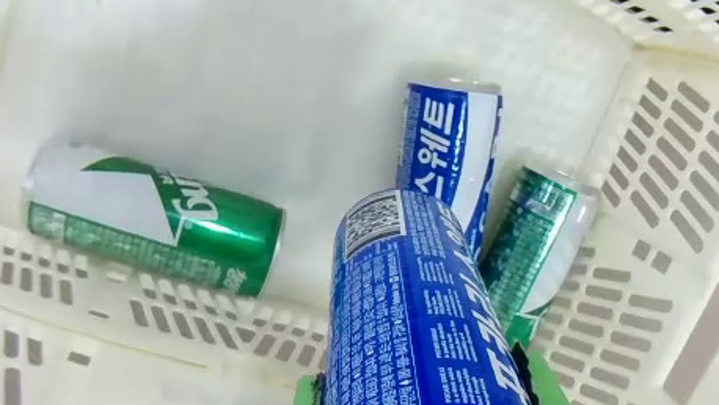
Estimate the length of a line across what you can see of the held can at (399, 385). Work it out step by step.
Real size ~ 4.6 cm
Edges: (322, 394), (517, 372)
Size in the image = sqrt((517 - 322)**2 + (394 - 372)**2) = 196 px
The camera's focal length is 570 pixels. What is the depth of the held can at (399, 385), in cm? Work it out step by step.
Distance from the camera = focal length * real size / size in the image = 570 * 4.6 / 196 = 13.4 cm
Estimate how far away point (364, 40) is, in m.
0.300
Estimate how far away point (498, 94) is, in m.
0.285
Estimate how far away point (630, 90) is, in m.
0.339
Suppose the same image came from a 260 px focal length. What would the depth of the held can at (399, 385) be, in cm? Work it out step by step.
Distance from the camera = focal length * real size / size in the image = 260 * 4.6 / 196 = 6.1 cm
